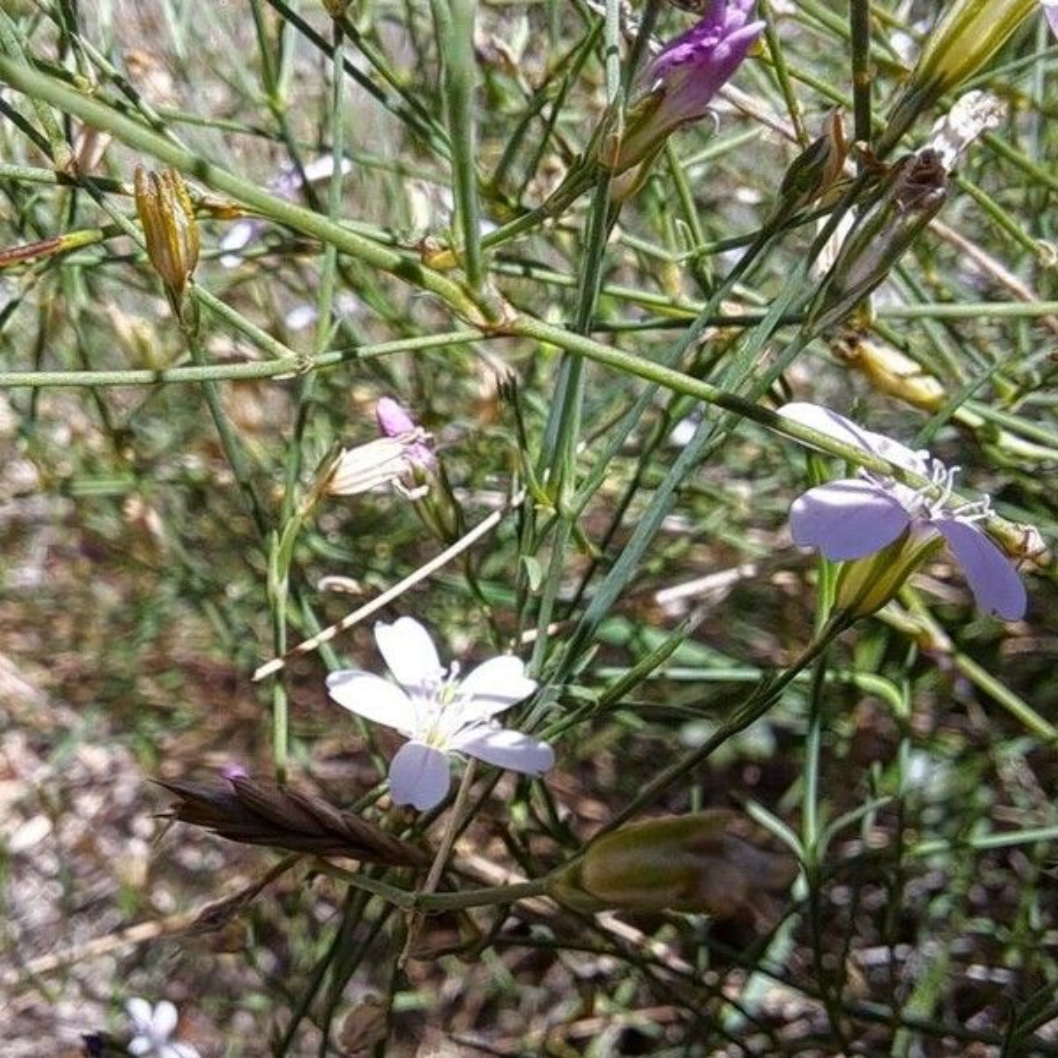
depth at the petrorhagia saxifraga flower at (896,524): 3.3 inches.
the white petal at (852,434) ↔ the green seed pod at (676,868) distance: 0.8 inches.
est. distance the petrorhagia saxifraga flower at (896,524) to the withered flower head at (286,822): 1.0 inches.
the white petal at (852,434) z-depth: 3.4 inches.
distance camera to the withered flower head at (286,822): 3.2 inches.
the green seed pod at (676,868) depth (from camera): 3.1 inches.
